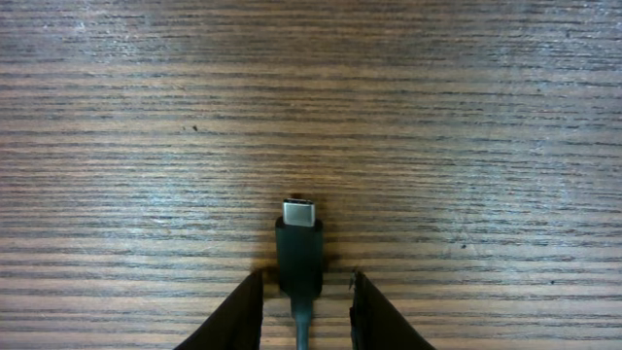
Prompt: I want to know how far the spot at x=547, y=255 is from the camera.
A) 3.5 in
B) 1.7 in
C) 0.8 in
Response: A

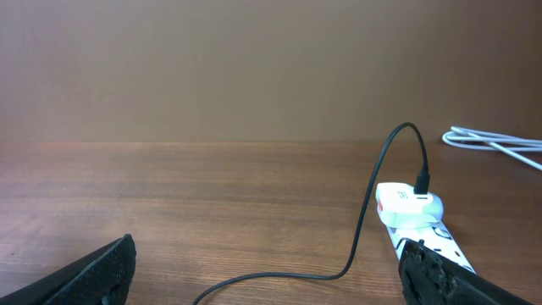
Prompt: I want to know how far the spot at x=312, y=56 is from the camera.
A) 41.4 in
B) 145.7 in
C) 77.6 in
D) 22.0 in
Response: D

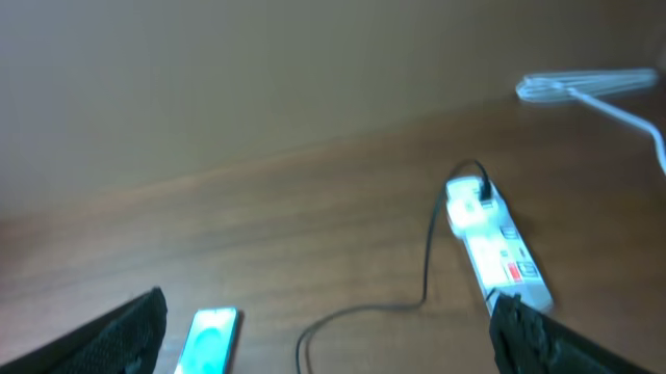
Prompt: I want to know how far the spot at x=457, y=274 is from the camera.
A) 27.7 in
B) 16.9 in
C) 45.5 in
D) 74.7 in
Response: B

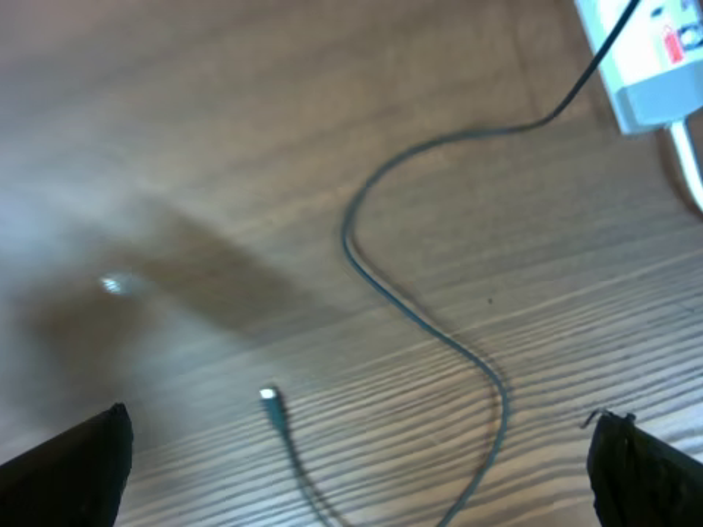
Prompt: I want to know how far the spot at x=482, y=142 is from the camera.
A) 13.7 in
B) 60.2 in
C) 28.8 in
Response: A

